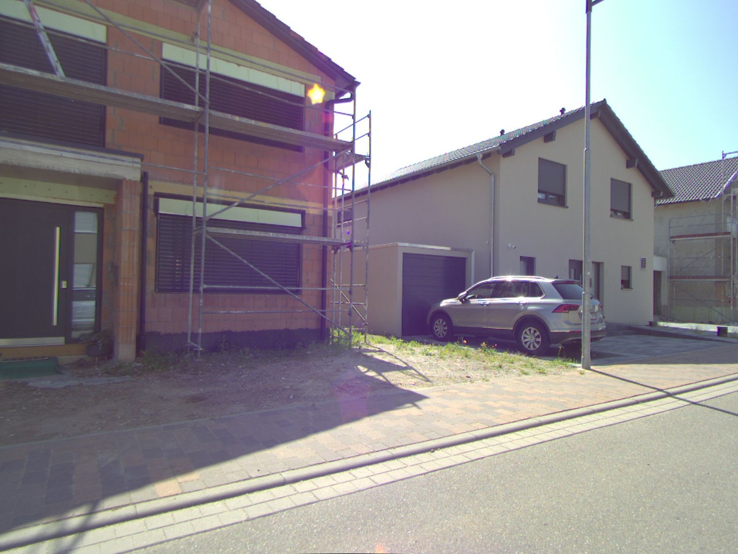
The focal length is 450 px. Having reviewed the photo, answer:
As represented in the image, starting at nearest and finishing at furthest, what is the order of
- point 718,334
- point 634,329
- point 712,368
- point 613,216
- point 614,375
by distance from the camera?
1. point 614,375
2. point 712,368
3. point 718,334
4. point 634,329
5. point 613,216

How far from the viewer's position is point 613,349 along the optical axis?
33.3ft

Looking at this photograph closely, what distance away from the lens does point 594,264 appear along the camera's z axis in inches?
665

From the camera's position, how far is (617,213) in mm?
17846

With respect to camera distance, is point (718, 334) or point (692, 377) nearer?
point (692, 377)

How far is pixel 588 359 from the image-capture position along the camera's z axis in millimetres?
8760

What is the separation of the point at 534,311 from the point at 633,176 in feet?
39.7

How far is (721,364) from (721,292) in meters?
20.1

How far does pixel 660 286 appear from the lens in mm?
24515

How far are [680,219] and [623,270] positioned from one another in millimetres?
9554

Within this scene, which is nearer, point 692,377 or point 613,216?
point 692,377

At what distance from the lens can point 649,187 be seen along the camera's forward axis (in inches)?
745

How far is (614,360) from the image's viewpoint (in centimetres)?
862

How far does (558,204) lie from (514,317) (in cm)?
705

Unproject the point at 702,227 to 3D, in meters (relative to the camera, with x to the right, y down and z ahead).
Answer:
(17.44, -2.40, 23.15)

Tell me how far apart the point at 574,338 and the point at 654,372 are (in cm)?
191

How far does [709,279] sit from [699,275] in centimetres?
94

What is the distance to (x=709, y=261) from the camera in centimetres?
2314

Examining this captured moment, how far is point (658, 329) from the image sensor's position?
47.2 feet

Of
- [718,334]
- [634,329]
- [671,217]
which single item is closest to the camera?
[718,334]

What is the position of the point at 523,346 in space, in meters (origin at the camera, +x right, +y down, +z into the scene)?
(3.57, 1.45, 9.83)

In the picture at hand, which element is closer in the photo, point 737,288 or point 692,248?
point 692,248

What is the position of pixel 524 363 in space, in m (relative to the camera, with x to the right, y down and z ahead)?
(2.88, 1.44, 7.89)
